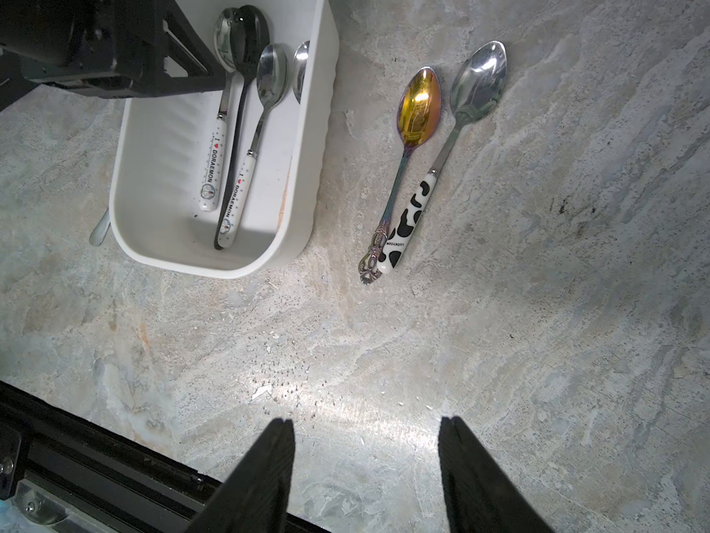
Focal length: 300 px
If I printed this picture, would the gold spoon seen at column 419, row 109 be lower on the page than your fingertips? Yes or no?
no

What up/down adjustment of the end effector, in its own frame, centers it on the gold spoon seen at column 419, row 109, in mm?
84 mm up

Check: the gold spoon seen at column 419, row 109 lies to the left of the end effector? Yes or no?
no

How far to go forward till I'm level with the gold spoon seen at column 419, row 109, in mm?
192 mm

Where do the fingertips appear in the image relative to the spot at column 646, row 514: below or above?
above

